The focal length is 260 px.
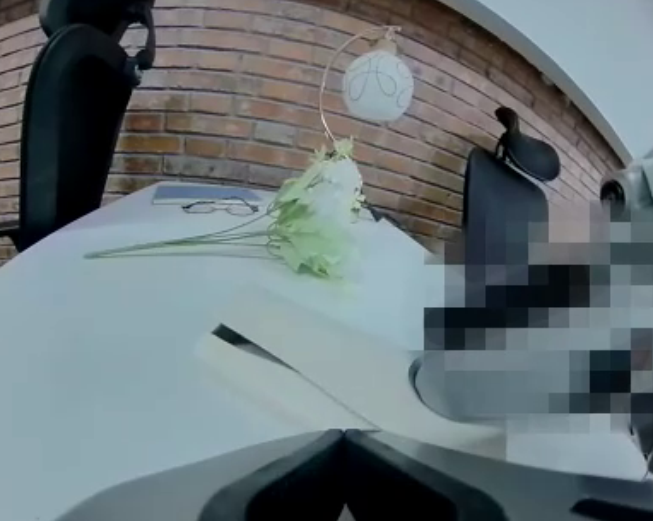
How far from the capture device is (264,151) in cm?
71.9

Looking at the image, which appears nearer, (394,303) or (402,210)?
(394,303)

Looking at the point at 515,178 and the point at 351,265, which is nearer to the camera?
the point at 351,265

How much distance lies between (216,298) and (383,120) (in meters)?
0.466

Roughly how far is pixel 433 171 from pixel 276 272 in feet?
2.496

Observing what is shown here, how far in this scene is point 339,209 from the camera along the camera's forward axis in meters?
0.243

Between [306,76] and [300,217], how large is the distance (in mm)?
623

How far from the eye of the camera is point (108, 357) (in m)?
0.123

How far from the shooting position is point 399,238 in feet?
1.734

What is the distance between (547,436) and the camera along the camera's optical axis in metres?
0.106

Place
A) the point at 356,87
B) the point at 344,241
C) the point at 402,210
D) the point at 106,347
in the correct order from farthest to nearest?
the point at 402,210 > the point at 356,87 > the point at 344,241 > the point at 106,347

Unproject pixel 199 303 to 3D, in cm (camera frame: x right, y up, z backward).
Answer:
(-10.3, -3.2, -19.5)

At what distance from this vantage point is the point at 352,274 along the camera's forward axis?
304mm

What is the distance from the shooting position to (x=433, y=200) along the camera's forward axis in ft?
2.856

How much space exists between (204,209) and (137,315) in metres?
0.310

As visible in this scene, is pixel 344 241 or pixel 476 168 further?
pixel 476 168

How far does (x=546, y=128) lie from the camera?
2.682 ft

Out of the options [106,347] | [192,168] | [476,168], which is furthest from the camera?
[192,168]

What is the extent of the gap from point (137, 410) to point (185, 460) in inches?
1.51

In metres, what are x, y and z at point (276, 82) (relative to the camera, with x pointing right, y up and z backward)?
(-0.139, 0.487, -0.654)

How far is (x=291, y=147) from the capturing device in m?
0.729

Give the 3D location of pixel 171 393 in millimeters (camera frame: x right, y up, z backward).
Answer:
(-83, -66, -113)

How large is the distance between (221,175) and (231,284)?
1.956 ft
